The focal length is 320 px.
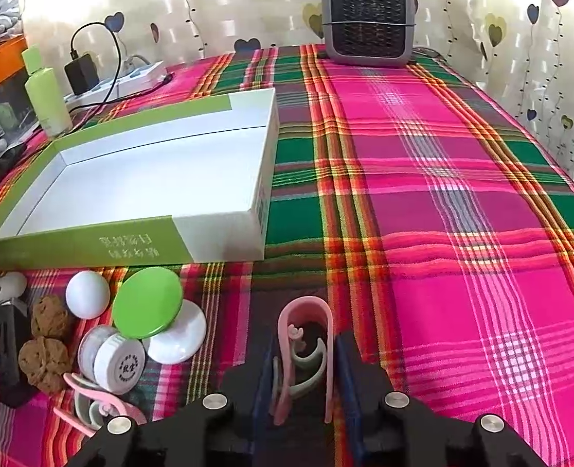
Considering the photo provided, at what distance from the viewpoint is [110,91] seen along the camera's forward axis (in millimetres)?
396

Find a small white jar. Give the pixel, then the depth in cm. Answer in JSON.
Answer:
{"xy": [113, 361], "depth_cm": 10.4}

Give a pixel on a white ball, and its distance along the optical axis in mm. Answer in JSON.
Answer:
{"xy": [87, 294], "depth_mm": 136}

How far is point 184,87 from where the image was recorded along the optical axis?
388mm

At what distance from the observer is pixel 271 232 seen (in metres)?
0.173

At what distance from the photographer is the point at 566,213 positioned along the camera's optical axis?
15.9 cm

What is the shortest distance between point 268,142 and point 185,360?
0.443 ft

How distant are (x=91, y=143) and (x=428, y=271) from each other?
0.309 meters

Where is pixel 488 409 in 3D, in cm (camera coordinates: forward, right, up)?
(9.3, 8.0, -6.8)

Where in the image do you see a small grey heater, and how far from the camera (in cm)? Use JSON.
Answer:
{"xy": [367, 21], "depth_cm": 32.1}

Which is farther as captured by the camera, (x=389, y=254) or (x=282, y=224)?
(x=282, y=224)

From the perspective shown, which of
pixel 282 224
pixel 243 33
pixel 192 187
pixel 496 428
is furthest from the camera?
pixel 243 33

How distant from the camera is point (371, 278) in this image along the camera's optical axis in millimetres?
145

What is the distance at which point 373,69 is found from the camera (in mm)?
366

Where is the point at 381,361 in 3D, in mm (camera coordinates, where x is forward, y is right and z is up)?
(116, 38, -51)

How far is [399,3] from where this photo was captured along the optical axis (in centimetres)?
29.8

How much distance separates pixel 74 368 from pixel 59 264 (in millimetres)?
78

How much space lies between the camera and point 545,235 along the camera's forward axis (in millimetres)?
148

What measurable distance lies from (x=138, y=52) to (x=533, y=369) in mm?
726

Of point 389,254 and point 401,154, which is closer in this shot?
point 389,254

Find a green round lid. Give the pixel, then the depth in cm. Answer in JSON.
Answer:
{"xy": [146, 296], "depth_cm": 11.7}
